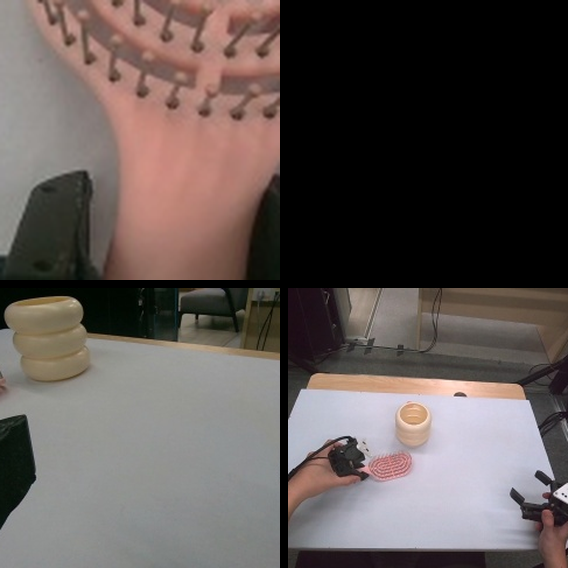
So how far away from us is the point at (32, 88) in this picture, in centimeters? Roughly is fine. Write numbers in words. Eleven centimetres.
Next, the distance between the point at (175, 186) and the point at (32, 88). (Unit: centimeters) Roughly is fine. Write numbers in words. Four centimetres.
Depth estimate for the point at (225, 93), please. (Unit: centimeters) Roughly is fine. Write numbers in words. Nine centimetres.
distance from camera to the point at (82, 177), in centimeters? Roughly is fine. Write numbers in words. Ten centimetres.
